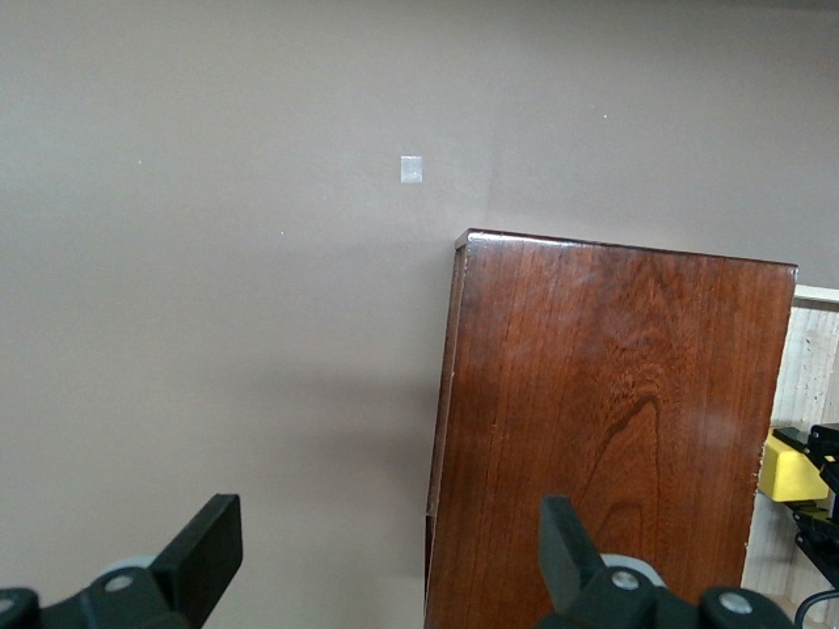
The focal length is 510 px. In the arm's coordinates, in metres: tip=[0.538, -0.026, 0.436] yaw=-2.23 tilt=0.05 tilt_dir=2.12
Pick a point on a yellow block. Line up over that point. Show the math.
Yellow block: pixel (791, 478)
Where the gripper would land: (421, 323)
Offset right in the picture ≈ 0.323 m
Offset up in the picture ≈ -0.120 m
Picture right, in the arm's axes = (cos(yaw), sin(yaw)) = (cos(-2.23), sin(-2.23)) = (-0.612, -0.790)
Picture up, in the arm's axes = (-sin(yaw), cos(yaw)) = (0.790, -0.612)
Move = offset right × picture right + offset up × picture up = 0.323 × (-0.612, -0.790) + (-0.120) × (0.790, -0.612) = (-0.292, -0.182) m
Goal = tip + move = (0.538, -0.026) + (-0.292, -0.182) = (0.246, -0.208) m
Distance to move = √((-0.292)² + (-0.182)²) = 0.344 m
Already lined up (within 0.02 m)? 0.344 ≥ 0.02, so no
